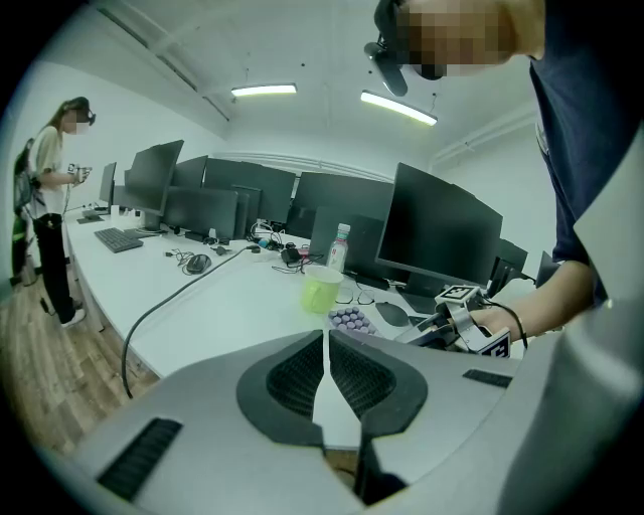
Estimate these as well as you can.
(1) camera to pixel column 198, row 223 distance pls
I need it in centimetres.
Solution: Its depth is about 65.3 centimetres.
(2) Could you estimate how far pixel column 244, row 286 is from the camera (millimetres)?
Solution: That's 367 millimetres.
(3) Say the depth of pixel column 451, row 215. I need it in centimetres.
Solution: Maybe 40.2 centimetres.
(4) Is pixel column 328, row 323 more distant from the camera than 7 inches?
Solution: Yes
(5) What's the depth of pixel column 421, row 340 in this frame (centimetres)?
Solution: 19.6 centimetres, roughly.
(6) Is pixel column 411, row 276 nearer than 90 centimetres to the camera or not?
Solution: Yes
